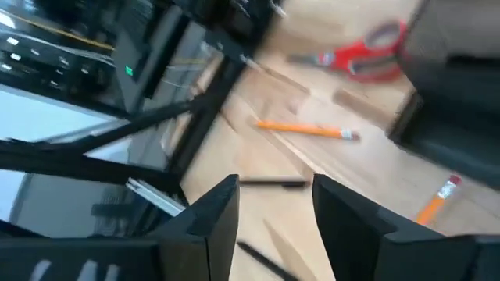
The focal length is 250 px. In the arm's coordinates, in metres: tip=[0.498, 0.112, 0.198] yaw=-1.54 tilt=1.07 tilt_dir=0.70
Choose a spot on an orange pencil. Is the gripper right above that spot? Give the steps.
Orange pencil: pixel (336, 133)
Spot straight below the gripper: (428, 217)
Error right in the image: about -0.076 m
Error up in the image: about 0.109 m
Image right, in the arm's axes = (cos(yaw), sin(yaw)) = (cos(-1.54), sin(-1.54)) = (0.031, -1.000)
Image up, in the arm's axes = (-sin(yaw), cos(yaw)) = (1.000, 0.031)
Move = error right * image right + error up * image up = -0.076 * (0.031, -1.000) + 0.109 * (1.000, 0.031) = (0.107, 0.079) m
Target = tip + move = (0.498, 0.112) + (0.107, 0.079) = (0.605, 0.191) m
Distance to move = sqrt(0.107^2 + 0.079^2) = 0.133 m
Lined up (within 0.02 m)? 0.133 >= 0.02, so no
